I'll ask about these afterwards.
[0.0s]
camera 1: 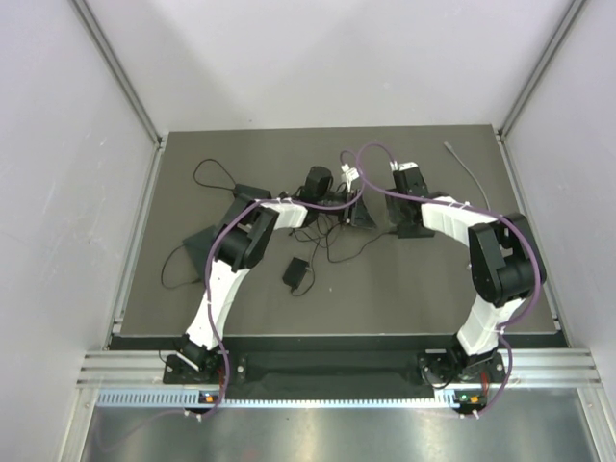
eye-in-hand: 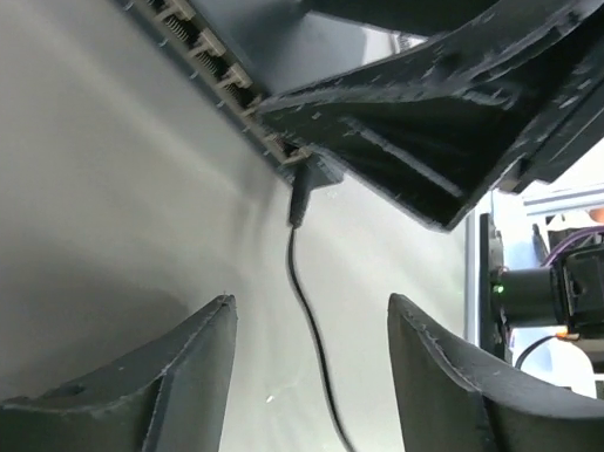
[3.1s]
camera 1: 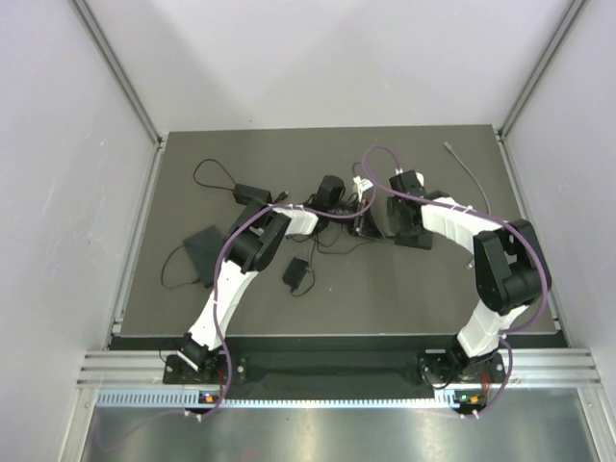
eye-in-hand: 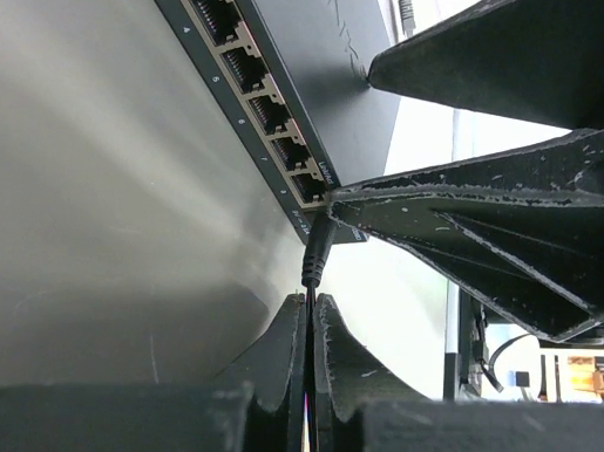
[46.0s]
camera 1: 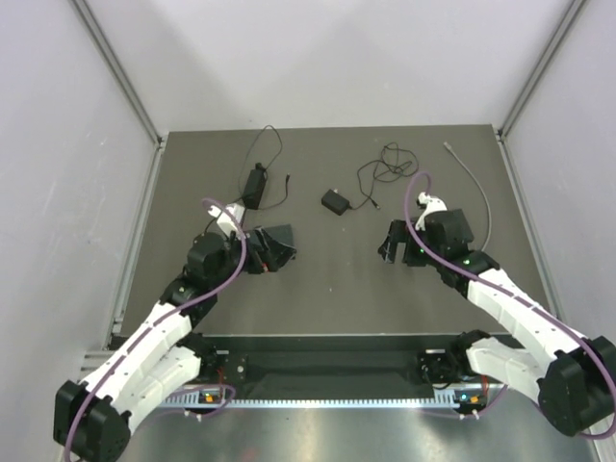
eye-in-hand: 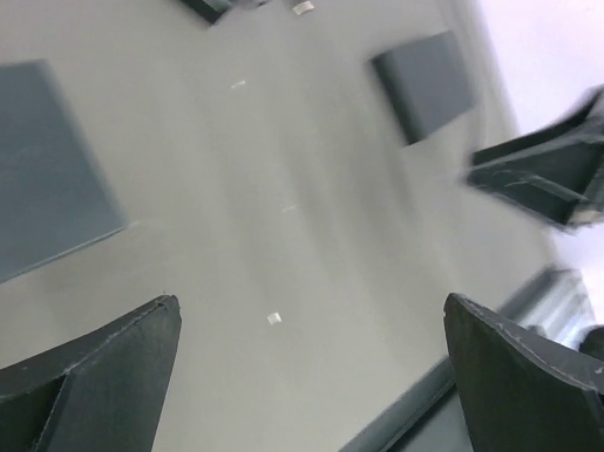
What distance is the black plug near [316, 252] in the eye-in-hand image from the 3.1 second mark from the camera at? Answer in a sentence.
The depth is 148 mm.
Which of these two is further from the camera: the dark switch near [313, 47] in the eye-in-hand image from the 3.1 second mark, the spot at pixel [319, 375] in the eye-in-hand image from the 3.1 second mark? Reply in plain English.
Looks like the dark switch near [313, 47] in the eye-in-hand image from the 3.1 second mark.
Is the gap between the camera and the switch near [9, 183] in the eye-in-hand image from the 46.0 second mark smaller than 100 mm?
No.
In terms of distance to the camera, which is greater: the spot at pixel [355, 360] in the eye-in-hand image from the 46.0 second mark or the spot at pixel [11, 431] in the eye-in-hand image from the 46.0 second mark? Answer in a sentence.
That's the spot at pixel [355, 360] in the eye-in-hand image from the 46.0 second mark.
